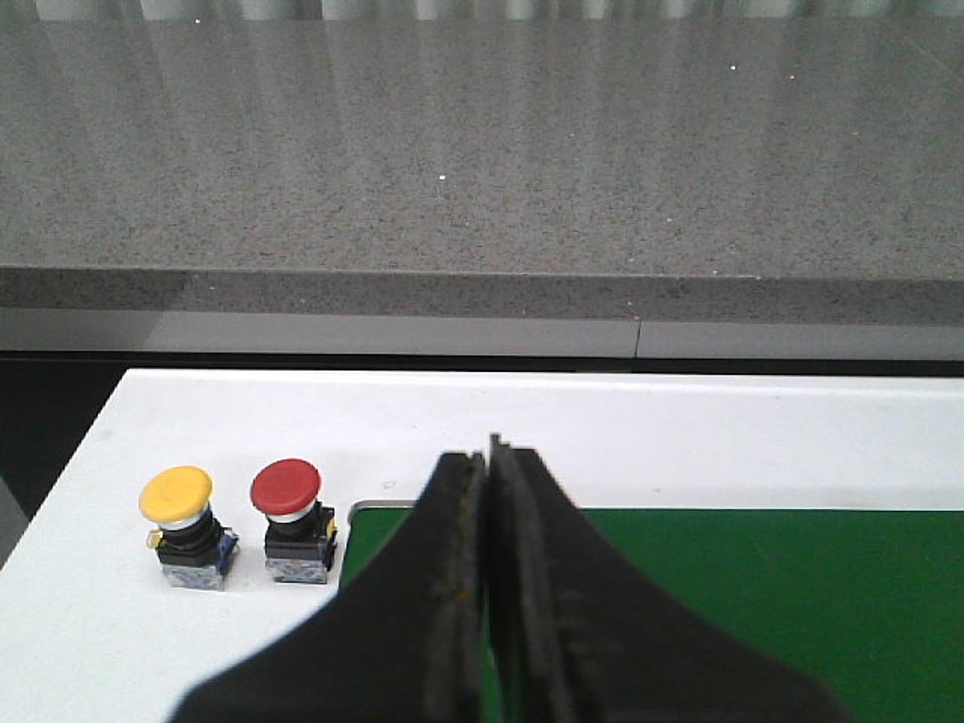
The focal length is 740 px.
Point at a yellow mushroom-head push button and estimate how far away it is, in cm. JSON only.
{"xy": [196, 549], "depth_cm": 43.1}
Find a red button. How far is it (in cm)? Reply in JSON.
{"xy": [286, 485], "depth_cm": 41.8}
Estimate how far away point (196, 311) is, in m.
0.577
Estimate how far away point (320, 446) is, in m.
0.537
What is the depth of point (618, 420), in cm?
55.0
